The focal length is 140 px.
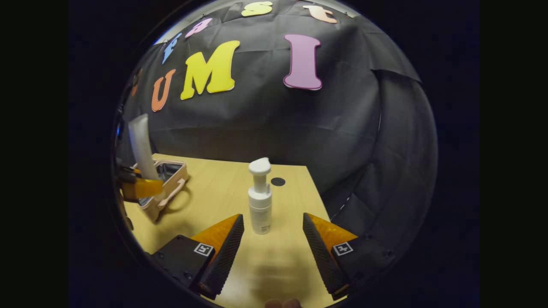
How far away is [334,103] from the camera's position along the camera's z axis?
1.814ft

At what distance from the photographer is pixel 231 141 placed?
2.202ft

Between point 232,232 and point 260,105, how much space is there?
601mm

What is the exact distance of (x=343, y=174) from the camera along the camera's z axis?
2.421ft

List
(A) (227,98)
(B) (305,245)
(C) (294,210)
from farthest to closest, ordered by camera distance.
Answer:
(A) (227,98) > (C) (294,210) > (B) (305,245)

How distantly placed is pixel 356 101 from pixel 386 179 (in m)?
0.489

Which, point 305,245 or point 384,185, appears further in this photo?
point 384,185

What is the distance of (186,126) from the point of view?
0.632 m

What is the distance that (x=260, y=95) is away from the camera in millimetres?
549

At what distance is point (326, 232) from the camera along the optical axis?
10.0cm

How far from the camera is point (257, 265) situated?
231 millimetres

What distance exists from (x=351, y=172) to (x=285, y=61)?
0.740 m

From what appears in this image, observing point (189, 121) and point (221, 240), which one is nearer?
point (221, 240)

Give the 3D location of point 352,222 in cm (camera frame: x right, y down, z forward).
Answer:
(54.4, 42.6, 76.8)

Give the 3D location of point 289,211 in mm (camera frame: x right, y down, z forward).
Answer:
(53, 155, 404)

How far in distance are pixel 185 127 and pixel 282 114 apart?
52.2 centimetres

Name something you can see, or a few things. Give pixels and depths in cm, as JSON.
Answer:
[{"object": "pump bottle", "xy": [260, 199], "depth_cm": 23.2}]

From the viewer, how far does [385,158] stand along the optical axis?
568mm
